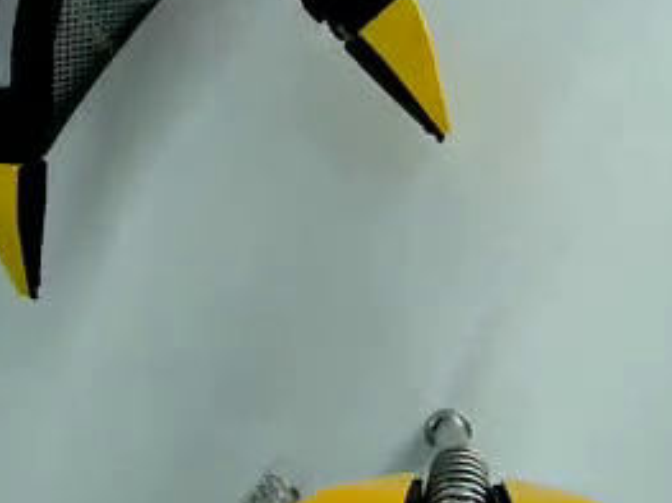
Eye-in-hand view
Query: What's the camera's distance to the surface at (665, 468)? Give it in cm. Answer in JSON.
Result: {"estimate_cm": 17.7}
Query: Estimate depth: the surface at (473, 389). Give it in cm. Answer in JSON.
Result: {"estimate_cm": 19.5}
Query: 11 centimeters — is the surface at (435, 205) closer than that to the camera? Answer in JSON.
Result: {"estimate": false}
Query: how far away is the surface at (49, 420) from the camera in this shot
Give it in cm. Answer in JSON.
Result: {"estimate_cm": 21.8}
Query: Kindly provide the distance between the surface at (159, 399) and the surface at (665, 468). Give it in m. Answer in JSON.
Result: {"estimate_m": 0.209}
